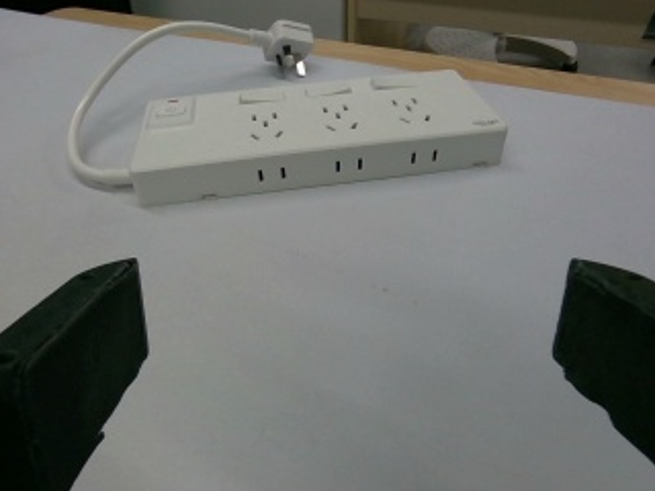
> Find the depth of point (619, 43). Tell me briefly.
It's about 1.220 metres away.
> How far away from the viewer does the strip at (316, 140) sit? Tell me briefly.
I'd estimate 0.250 metres.
> Seen from the camera, which is farther off, point (273, 328) or point (496, 455)? Tell me briefly.
Point (273, 328) is the more distant one.
> what is distance of point (238, 205) to the camera
Tell me briefly.
It's about 0.247 metres away.
